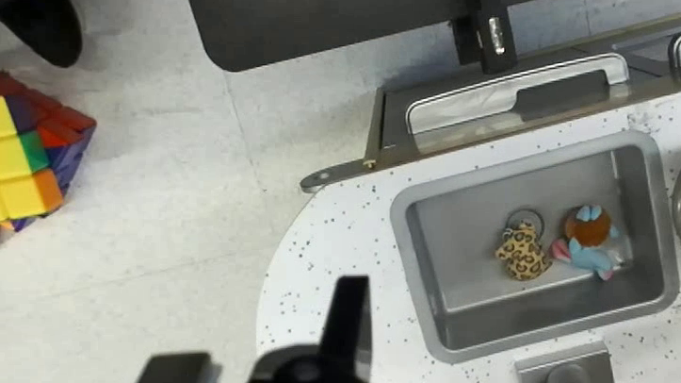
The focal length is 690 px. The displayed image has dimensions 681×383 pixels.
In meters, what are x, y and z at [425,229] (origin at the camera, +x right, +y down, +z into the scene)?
(0.088, 0.039, 0.706)

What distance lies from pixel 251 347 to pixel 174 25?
62.2cm

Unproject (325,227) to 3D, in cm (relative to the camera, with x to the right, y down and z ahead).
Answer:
(-1.3, 3.6, 68.8)

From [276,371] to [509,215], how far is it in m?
0.602

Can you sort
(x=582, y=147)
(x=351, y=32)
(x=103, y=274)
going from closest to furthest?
(x=351, y=32) < (x=582, y=147) < (x=103, y=274)

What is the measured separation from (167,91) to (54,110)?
18.3cm

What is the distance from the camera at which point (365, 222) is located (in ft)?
2.236

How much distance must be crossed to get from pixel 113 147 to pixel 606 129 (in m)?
0.960

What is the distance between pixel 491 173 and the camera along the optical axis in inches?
24.85

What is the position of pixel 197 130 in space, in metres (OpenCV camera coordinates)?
(-0.250, -0.107, 1.295)

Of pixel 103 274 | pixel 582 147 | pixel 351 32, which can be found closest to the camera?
pixel 351 32

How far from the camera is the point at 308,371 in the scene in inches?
4.49

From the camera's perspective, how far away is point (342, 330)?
13.0 cm

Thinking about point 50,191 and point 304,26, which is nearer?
point 304,26

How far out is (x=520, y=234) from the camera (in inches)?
27.14

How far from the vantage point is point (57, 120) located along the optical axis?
1249 mm

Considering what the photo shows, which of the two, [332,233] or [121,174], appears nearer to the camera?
[332,233]

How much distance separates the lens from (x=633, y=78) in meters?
0.705

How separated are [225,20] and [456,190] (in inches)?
11.53

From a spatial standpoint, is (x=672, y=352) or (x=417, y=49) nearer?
(x=672, y=352)

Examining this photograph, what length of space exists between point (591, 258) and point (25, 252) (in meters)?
1.105

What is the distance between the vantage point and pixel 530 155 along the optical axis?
62.2 cm

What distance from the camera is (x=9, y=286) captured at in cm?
141.7
